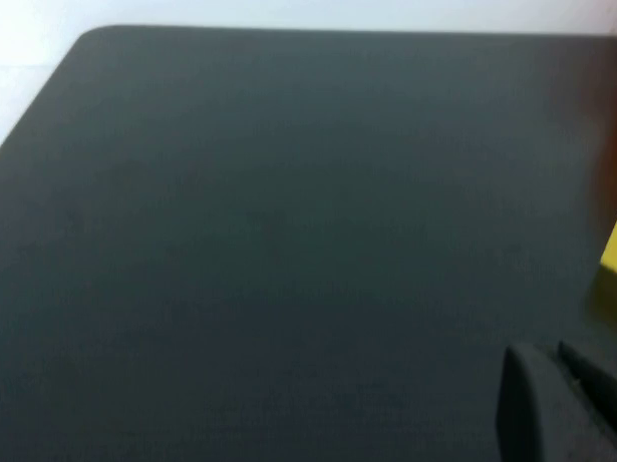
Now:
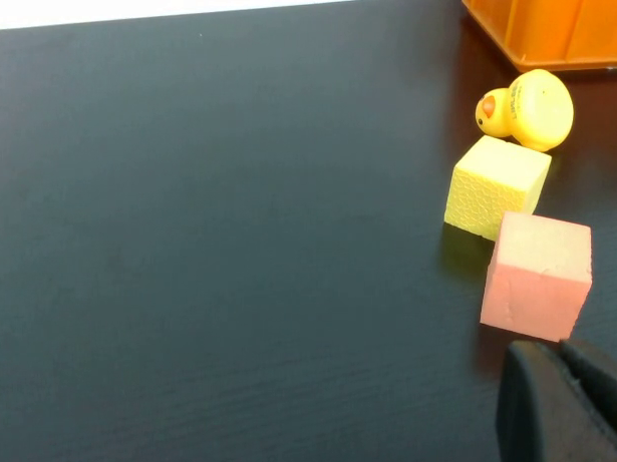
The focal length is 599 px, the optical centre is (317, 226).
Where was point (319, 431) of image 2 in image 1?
[453, 445]
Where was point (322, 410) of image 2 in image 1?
[458, 425]
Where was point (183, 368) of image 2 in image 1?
[325, 357]
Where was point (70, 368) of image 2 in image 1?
[225, 336]
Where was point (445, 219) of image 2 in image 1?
[602, 262]
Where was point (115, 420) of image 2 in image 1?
[262, 391]
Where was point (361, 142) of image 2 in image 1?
[515, 173]
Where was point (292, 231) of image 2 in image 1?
[438, 248]
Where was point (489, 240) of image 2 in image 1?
out of view
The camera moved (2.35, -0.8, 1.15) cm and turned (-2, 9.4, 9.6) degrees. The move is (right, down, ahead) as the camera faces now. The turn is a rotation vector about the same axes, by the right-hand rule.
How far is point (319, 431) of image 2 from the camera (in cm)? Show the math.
Same point in image 1: (453, 445)
Lens distortion: small
Without the rotation = (453, 445) rotated by (2, -9.4, -9.6) degrees = (383, 399)
Shift in x = 383 - 319 = 64 px
Pixels from centre = 383 - 317 = 66 px
Depth = (focal length · move right - pixels from centre · move ahead) / shift = (599 · 2.35 - 66 · 1.15) / 64 = (1407.65 - 75.9) / 64 = 1331.75 / 64 = 20.8 cm
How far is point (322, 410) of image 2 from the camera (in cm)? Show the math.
Same point in image 1: (458, 425)
Lens distortion: small
Without the rotation = (458, 425) rotated by (2, -9.4, -9.6) degrees = (385, 380)
Shift in x = 385 - 322 = 63 px
Pixels from centre = 385 - 317 = 68 px
Depth = (focal length · move right - pixels from centre · move ahead) / shift = (599 · 2.35 - 68 · 1.15) / 63 = (1407.65 - 78.2) / 63 = 1329.45 / 63 = 21.1 cm
